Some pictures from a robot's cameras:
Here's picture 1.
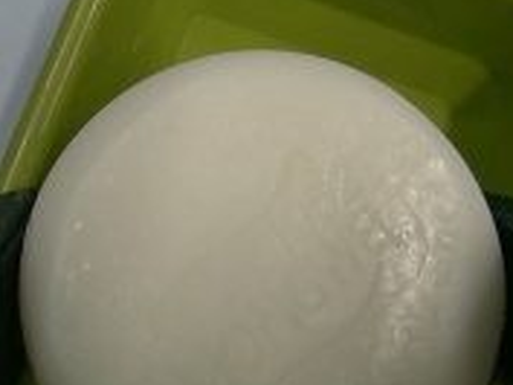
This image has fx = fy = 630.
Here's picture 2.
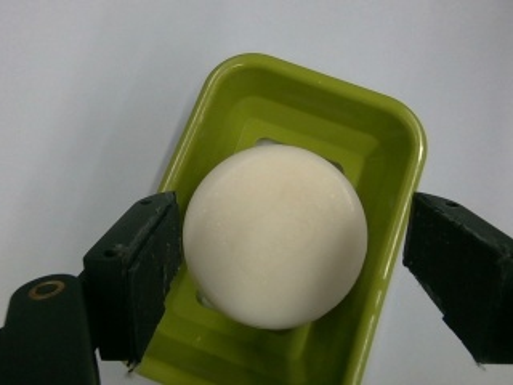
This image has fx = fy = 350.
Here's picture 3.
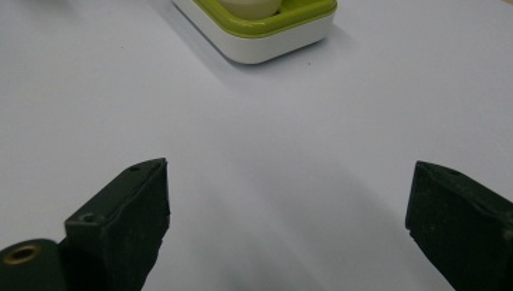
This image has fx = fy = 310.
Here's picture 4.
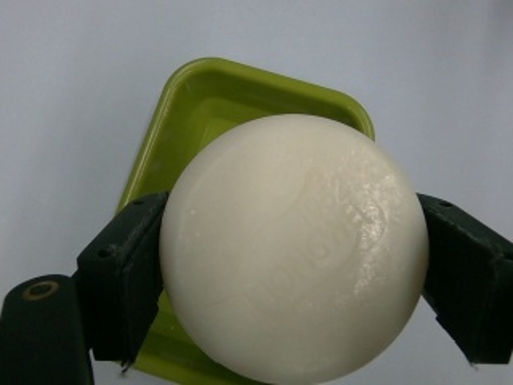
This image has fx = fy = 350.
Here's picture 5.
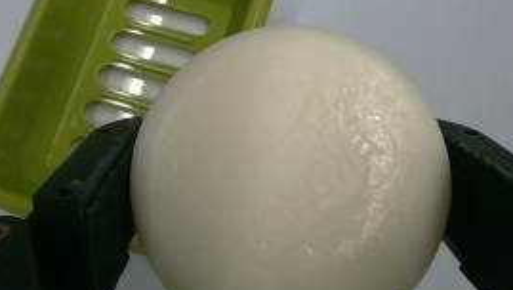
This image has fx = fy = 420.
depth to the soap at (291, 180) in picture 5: 0.075 metres
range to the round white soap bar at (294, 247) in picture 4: 0.074 metres
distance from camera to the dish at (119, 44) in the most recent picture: 0.194 metres
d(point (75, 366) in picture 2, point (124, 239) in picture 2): 0.027 metres
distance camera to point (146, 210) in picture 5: 0.078 metres
